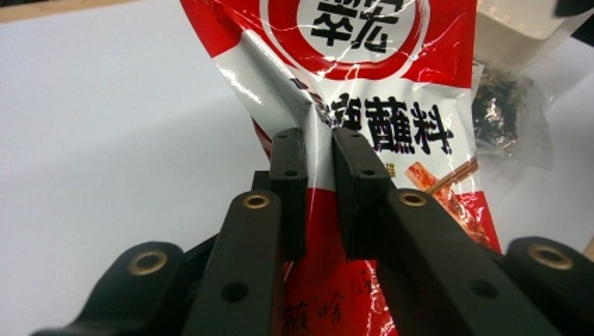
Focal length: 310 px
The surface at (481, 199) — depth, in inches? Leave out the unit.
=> 5.4
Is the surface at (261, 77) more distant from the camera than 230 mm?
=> no
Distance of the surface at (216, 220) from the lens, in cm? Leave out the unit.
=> 21.1
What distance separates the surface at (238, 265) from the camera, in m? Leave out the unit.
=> 0.057
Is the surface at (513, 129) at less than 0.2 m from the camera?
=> no
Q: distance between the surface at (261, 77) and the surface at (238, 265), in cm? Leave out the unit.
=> 8.3
